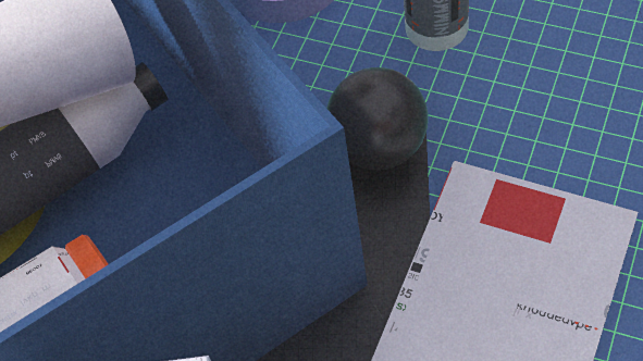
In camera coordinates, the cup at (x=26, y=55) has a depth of 63.5 centimetres.
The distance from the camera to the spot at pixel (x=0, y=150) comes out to 68.6 centimetres.
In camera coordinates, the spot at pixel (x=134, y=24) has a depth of 82.3 centimetres.
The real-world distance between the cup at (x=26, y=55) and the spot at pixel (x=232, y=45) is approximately 11.8 centimetres.
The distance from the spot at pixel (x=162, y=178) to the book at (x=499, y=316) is 24.6 centimetres.
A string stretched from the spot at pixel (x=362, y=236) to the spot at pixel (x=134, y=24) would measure 25.3 centimetres.
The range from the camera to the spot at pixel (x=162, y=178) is 74.4 centimetres.
